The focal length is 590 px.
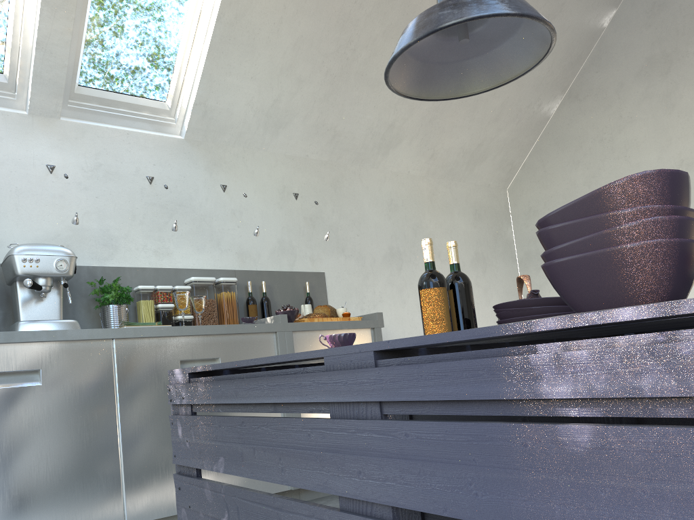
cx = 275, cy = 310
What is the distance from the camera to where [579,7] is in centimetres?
473

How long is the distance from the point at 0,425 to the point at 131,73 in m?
2.28

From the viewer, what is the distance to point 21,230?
3.29 meters

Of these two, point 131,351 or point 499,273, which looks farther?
point 499,273

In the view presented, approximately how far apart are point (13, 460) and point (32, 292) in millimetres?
882

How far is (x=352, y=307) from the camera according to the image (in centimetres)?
453

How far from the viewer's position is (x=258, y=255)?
4129 mm

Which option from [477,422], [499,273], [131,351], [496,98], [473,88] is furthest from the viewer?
[499,273]

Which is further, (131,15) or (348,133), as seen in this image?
(348,133)

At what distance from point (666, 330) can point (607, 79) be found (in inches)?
182

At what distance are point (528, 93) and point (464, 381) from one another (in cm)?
515

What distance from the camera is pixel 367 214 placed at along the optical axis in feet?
15.6

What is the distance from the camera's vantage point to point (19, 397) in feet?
8.74

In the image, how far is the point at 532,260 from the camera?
5.63 meters

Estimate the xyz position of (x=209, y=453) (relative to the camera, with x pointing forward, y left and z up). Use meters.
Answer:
(1.39, 0.15, -0.33)

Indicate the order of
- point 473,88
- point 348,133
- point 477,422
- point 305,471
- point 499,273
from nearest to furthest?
point 477,422 < point 305,471 < point 473,88 < point 348,133 < point 499,273

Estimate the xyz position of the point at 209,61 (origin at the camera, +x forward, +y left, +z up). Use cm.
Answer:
(368, 38, 155)

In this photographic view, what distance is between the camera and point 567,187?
17.5ft

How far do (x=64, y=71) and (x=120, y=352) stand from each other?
166 cm

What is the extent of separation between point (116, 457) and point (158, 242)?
1438 millimetres

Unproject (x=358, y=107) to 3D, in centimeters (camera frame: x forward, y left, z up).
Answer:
(441, -65, 151)

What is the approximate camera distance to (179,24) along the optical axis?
3.63m

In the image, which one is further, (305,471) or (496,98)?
(496,98)
